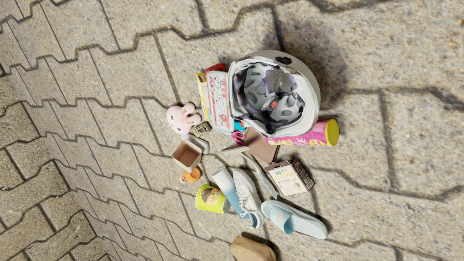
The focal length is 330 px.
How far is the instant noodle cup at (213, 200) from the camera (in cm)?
136.7
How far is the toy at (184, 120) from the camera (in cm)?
127.1
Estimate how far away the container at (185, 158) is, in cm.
131.3
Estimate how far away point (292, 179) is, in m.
1.04
